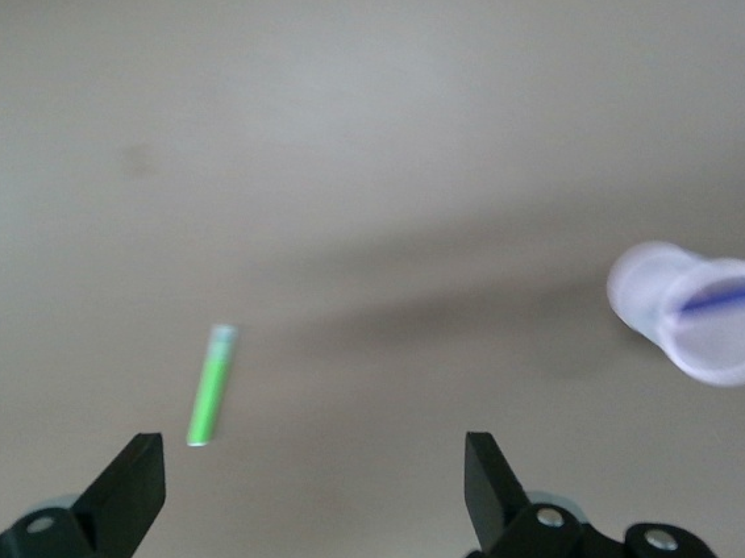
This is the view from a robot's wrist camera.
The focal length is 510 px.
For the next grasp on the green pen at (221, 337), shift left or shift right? Left
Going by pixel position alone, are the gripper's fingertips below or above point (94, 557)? Above
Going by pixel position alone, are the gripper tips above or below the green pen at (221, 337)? Below
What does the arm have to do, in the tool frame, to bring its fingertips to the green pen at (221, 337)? Left: 11.4 centimetres, then down: 5.3 centimetres, then forward: 33.5 centimetres
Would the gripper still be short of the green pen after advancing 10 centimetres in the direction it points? Yes
